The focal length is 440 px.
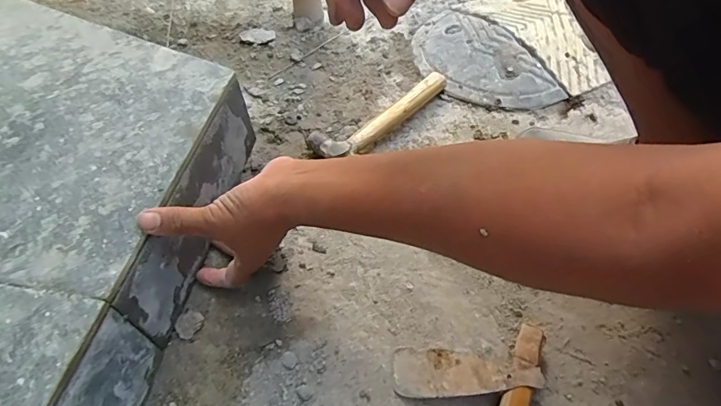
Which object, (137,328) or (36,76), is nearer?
(137,328)

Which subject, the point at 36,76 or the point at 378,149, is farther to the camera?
the point at 378,149

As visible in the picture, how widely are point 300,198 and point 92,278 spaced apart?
157 mm

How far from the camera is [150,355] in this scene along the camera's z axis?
1.182ft

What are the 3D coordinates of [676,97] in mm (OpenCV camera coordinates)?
(290, -97, 406)

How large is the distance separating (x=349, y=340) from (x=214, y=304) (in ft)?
0.424

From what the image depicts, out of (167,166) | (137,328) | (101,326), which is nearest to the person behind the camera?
(101,326)

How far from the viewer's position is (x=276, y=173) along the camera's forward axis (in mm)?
341

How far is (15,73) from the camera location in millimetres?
471

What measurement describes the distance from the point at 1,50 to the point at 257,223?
41.1cm

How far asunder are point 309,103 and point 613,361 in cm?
55.4

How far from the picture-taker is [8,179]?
0.375 m

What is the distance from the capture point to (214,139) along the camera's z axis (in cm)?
43.1

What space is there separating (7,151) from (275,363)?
305 millimetres

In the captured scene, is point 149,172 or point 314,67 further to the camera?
point 314,67

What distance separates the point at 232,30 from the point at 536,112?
611 mm

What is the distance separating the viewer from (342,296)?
432 millimetres

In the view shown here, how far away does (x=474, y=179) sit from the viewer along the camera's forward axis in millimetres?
257

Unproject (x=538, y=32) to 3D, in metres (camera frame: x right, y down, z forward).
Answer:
(0.309, -0.296, 0.766)

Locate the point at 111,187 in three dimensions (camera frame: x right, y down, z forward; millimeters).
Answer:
(-206, -13, 364)

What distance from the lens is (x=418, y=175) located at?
278 millimetres

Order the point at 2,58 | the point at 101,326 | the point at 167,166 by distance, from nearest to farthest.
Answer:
the point at 101,326 < the point at 167,166 < the point at 2,58

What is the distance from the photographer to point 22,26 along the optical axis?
0.531m
